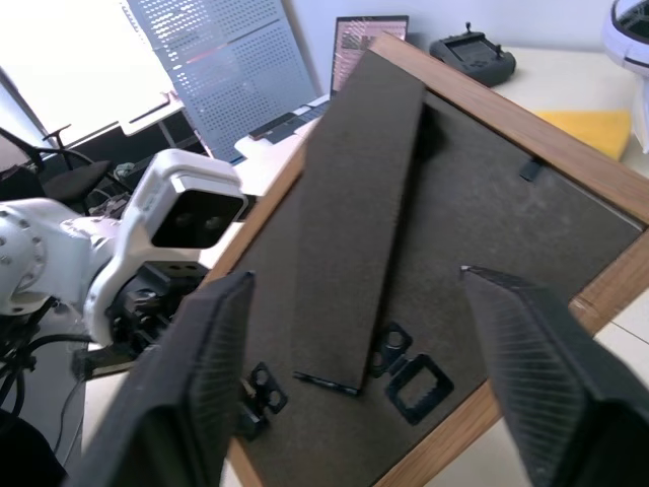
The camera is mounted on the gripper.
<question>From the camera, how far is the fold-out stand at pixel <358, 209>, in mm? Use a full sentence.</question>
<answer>Along the camera's viewing axis, the fold-out stand at pixel <358, 209> is 147 millimeters out.</answer>
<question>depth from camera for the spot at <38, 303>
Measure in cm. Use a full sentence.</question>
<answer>The camera sees the spot at <38, 303> at a depth of 26.8 centimeters.</answer>
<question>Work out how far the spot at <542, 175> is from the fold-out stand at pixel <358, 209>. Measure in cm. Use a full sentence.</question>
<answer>A string stretched from the spot at <542, 175> to the fold-out stand at pixel <358, 209> would measure 6.0 centimeters.</answer>
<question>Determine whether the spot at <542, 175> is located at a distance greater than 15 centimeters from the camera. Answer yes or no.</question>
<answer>No</answer>
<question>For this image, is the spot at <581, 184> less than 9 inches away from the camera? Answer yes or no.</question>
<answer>Yes</answer>
